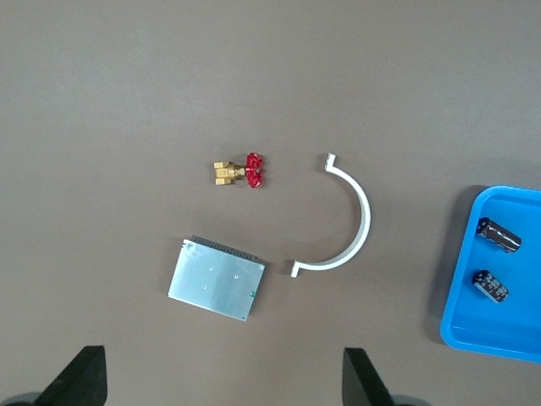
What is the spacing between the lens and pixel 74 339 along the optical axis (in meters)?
0.67

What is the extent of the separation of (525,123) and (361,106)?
0.804ft

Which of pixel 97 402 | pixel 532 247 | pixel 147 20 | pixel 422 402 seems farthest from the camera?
pixel 422 402

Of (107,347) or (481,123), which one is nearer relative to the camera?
(481,123)

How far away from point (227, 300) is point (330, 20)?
44.6 cm

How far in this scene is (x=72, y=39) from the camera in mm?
602

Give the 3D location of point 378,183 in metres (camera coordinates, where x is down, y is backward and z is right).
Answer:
(-0.030, -0.633, 0.166)

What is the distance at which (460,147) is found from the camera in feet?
2.05

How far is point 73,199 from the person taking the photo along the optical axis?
2.092 ft

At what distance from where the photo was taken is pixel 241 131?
62.2 centimetres

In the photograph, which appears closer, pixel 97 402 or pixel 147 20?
pixel 97 402

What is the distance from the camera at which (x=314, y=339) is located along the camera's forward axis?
0.67 metres

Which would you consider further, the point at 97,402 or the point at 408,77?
the point at 408,77

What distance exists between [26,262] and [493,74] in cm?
79.5

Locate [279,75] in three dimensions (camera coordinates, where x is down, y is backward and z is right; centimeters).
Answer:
(-19.1, -61.0, 1.3)

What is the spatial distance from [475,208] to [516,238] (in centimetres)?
7.8

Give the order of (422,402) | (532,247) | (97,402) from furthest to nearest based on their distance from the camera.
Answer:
(422,402) > (532,247) > (97,402)

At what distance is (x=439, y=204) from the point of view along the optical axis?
2.092 feet

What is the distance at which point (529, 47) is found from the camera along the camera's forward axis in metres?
0.60

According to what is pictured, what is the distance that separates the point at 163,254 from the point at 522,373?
630 mm

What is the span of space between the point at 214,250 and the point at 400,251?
0.29 metres

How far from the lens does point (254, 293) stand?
0.62m

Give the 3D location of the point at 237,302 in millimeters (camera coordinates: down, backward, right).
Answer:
(156, -622, -52)
